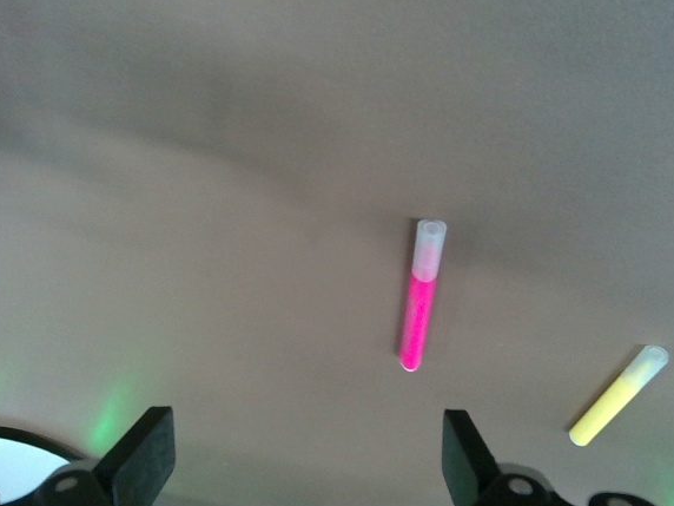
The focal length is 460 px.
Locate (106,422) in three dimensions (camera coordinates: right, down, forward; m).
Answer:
(-0.228, 0.168, 0.443)

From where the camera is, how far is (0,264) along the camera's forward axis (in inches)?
11.72

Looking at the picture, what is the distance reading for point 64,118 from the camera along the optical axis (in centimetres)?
22.2

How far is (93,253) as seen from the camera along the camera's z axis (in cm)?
28.3

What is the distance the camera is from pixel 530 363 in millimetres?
322

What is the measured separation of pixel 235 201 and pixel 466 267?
137 mm

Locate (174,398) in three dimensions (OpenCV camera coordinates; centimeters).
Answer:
(-14.3, 12.8, 39.7)

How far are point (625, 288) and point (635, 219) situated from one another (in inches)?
2.06

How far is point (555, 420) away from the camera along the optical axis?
369 millimetres

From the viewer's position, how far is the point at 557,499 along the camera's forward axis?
0.342 feet

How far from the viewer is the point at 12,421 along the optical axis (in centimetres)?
45.9

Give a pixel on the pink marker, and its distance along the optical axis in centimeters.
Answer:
(418,300), 27.8 centimeters

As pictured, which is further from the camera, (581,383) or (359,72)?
(581,383)

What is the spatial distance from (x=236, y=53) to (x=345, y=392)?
267 mm

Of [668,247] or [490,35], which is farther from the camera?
[668,247]

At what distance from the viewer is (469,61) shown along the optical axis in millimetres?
189

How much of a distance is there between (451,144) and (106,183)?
0.595ft

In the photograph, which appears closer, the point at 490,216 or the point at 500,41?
the point at 500,41
